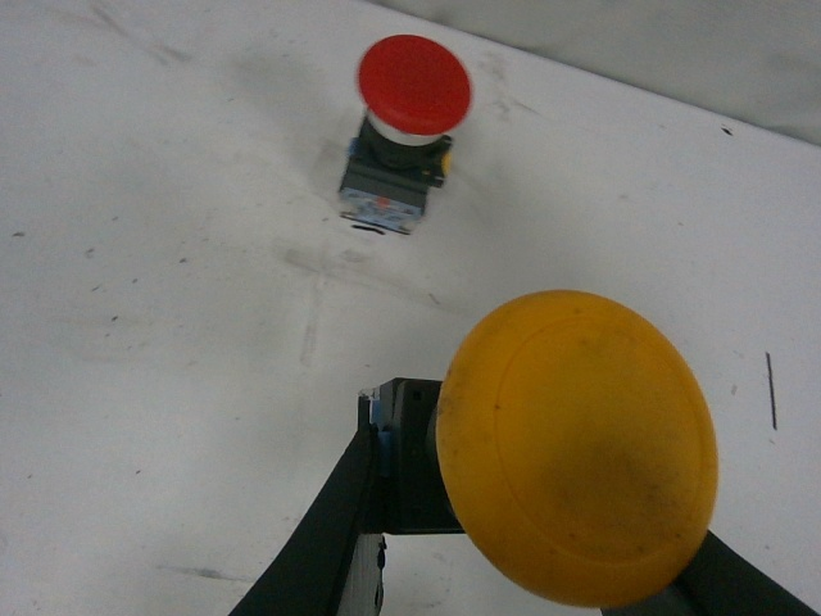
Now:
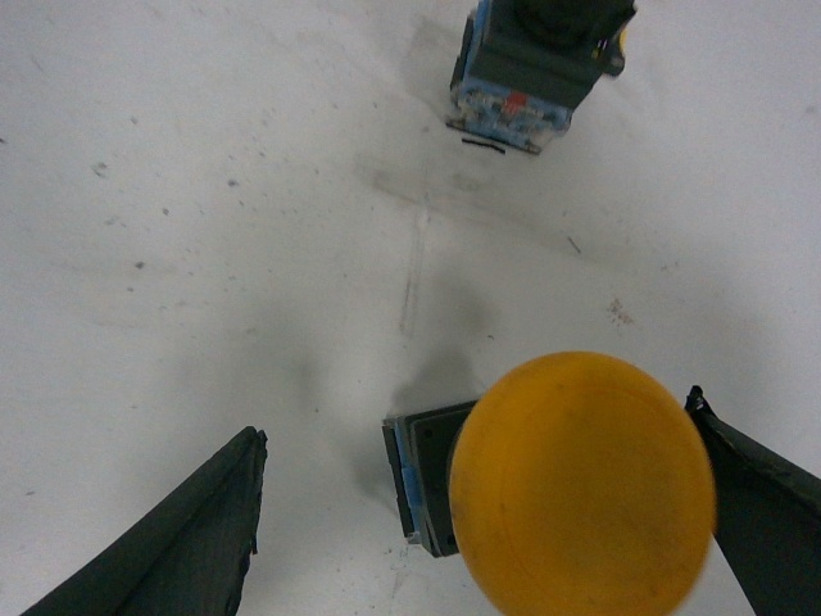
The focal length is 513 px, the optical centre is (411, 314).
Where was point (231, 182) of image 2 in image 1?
[182, 260]
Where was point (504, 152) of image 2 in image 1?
[384, 233]
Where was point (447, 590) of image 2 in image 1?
hidden
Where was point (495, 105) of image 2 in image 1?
[370, 204]
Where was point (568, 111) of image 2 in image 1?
[419, 208]
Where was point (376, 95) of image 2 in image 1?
[290, 196]
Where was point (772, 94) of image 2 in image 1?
[591, 186]
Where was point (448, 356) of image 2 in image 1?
[336, 379]
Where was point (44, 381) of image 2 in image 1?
[43, 400]
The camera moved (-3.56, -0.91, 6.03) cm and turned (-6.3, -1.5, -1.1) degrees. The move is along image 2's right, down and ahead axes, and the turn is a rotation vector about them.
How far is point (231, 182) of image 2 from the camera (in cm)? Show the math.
Same point in image 1: (182, 260)
Lens distortion: small
Without the rotation = (182, 260) rotated by (6.3, 1.5, 1.1) degrees = (196, 199)
Shift in x = 196 - 231 = -35 px
Pixels from centre = 196 - 411 = -215 px
Depth = (focal length * move right - pixels from centre * move ahead) / shift = (513 * (-3.56) - (-215) * 6.03) / (-35) = (-1826.28 - (-1296.45)) / (-35) = -529.83 / (-35) = 15.1 cm
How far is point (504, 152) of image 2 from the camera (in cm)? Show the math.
Same point in image 1: (384, 233)
Lens distortion: small
Without the rotation = (384, 233) rotated by (6.3, 1.5, 1.1) degrees = (399, 174)
Shift in x = 399 - 504 = -105 px
Pixels from centre = 399 - 411 = -12 px
Depth = (focal length * move right - pixels from centre * move ahead) / shift = (513 * (-3.56) - (-12) * 6.03) / (-105) = (-1826.28 - (-72.36)) / (-105) = -1753.92 / (-105) = 16.7 cm
